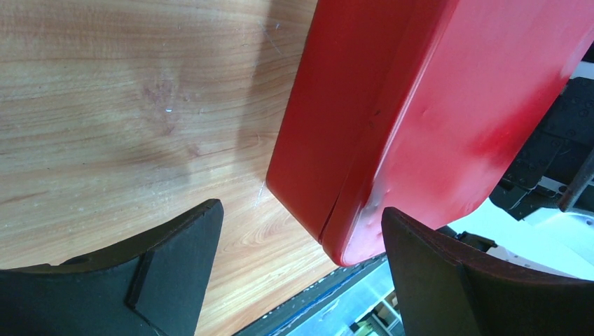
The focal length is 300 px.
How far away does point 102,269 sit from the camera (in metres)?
0.063

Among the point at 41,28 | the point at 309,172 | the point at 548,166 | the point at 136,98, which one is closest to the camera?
the point at 41,28

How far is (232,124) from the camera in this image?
0.149 m

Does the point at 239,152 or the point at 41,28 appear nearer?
the point at 41,28

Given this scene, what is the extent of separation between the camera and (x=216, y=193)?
0.569ft

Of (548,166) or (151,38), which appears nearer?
(151,38)

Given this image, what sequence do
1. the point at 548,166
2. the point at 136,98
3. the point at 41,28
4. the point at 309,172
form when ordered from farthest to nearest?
the point at 548,166 > the point at 309,172 > the point at 136,98 > the point at 41,28

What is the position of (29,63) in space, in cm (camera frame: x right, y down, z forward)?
(-7.9, -3.1, 8.6)

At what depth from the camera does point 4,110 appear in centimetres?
8.9

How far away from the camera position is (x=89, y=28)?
9.0 centimetres

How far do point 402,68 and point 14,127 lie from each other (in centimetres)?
12.9

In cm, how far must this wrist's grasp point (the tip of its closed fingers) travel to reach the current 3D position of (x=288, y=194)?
2.5

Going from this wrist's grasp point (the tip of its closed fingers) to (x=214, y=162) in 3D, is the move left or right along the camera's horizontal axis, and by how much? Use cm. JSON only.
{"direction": "left", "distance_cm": 4.5}

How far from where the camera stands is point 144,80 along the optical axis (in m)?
0.110

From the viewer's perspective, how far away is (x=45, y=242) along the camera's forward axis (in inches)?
4.84

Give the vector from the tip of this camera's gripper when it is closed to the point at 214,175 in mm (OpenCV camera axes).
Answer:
(-47, -16, 14)

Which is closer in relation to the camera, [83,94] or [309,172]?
[83,94]

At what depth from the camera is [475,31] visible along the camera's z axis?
0.111 metres

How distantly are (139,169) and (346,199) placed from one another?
0.092 m

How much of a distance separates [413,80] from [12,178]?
142 mm

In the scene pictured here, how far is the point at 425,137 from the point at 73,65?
5.32 inches

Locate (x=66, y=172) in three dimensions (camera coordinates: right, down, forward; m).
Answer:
(-0.088, 0.001, 0.112)

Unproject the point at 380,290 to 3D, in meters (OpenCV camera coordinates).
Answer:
(0.232, 0.353, 0.894)

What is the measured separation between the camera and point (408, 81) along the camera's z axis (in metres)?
0.108

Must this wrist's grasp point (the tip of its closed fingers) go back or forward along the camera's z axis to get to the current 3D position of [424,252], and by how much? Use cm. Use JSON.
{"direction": "back", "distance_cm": 5.4}

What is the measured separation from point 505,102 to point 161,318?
202mm

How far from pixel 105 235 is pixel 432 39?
0.160 meters
